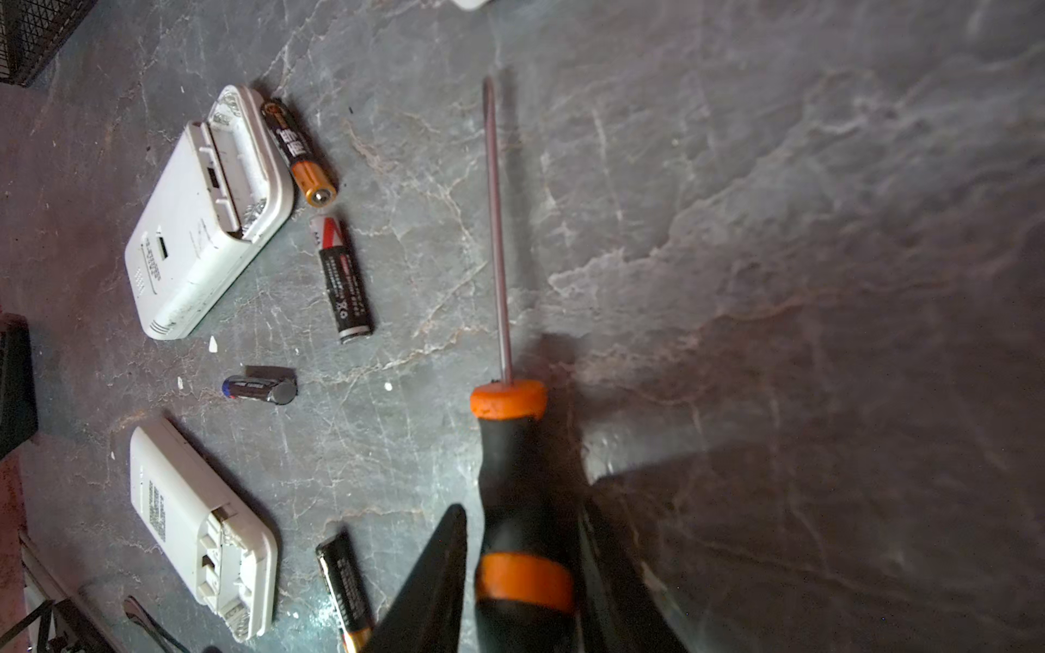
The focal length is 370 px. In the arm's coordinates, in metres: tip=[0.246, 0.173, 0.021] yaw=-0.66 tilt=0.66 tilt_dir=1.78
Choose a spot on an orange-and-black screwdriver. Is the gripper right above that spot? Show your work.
Orange-and-black screwdriver: pixel (511, 452)
Going straight down, the gripper lands at: (512, 526)
Error right in the image ≈ 0.003 m
Error up in the image ≈ 0.020 m
Image right, in the arm's axes = (cos(yaw), sin(yaw)) = (cos(-0.66), sin(-0.66)) = (0.790, -0.613)
Image up, in the arm's axes = (-sin(yaw), cos(yaw)) = (0.613, 0.790)
Move = error right × image right + error up × image up = 0.003 × (0.790, -0.613) + 0.020 × (0.613, 0.790) = (0.015, 0.014) m
Target = tip + move = (0.246, 0.173) + (0.015, 0.014) = (0.261, 0.187) m
Length of the move = √(0.015² + 0.014²) = 0.021 m
Lined up (within 0.02 m)? 0.021 ≥ 0.02, so no
